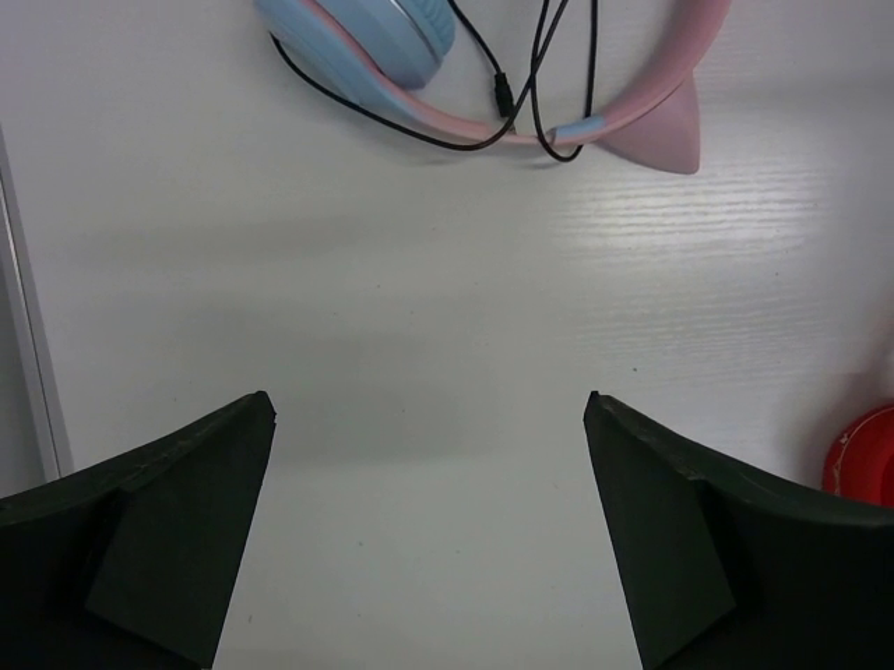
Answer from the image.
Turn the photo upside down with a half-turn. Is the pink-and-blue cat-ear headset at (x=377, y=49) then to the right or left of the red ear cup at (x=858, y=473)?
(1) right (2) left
1
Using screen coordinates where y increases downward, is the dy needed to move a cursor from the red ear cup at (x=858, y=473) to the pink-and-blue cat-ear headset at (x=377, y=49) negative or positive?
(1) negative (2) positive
1
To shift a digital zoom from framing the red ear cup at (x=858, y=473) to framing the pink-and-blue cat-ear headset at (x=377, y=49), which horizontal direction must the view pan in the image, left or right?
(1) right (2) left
2
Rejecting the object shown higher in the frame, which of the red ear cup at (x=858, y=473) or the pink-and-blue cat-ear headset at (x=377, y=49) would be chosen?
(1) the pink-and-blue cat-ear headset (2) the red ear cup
2
